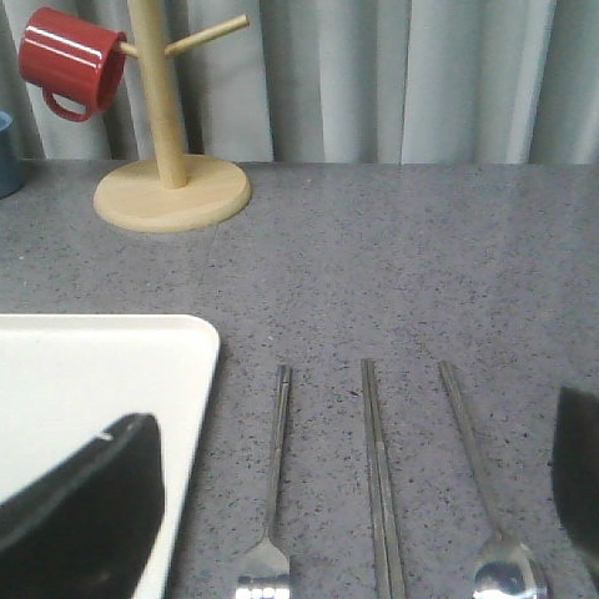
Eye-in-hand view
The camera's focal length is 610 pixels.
Prompt: To center the fork at [263, 567] on the gripper's axis, what sideways and vertical motion is required?
Response: The move is 4.7 centimetres to the left and 16.6 centimetres down.

Prompt: To center the spoon on the gripper's axis, what sideways and vertical motion is required?
Response: The move is 7.4 centimetres to the right and 17.0 centimetres down.

Prompt: With respect to the gripper, is the tray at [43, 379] located on the left or on the right?
Response: Left for the tray.

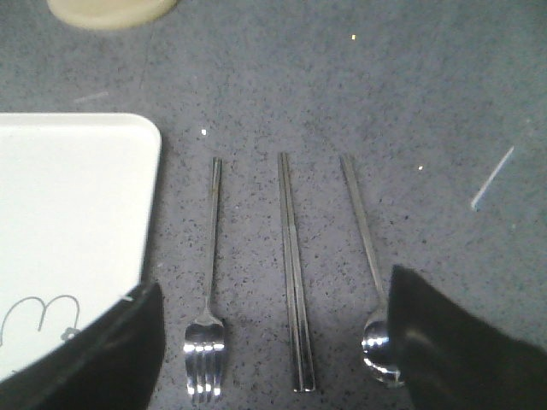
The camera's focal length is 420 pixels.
Prompt: To center the fork on the gripper's axis, what sideways and vertical motion is required?
Response: The move is 4.7 centimetres to the left and 10.9 centimetres down.

Prompt: To center the spoon on the gripper's axis, what sideways and vertical motion is required?
Response: The move is 6.8 centimetres to the right and 12.8 centimetres down.

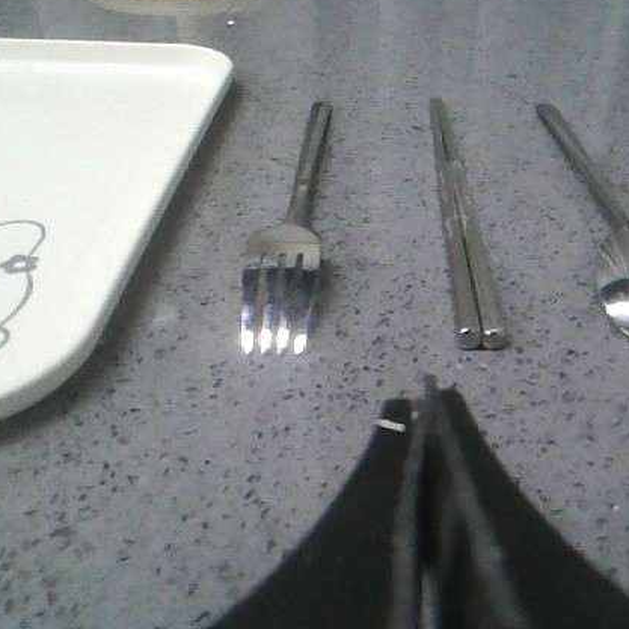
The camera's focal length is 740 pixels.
Prompt: To center the tray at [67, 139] on the gripper's axis, what sideways and vertical motion is required?
Response: The move is 15.4 centimetres to the left and 0.2 centimetres up.

